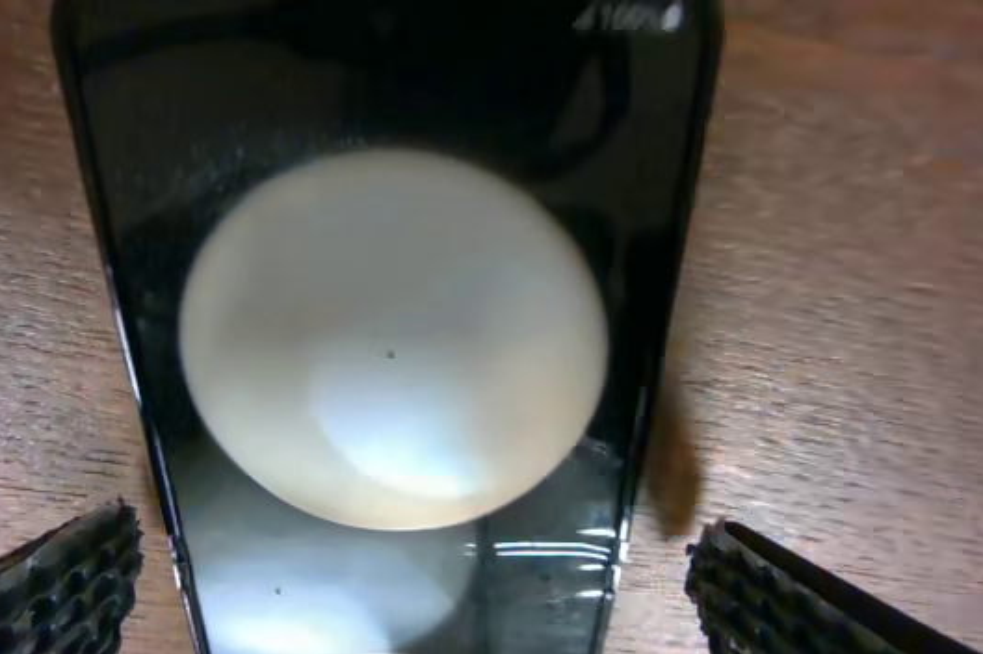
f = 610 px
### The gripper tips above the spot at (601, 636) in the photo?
Yes.

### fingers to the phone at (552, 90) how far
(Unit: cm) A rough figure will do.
About 7 cm.

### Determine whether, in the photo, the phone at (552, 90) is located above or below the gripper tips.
Above.

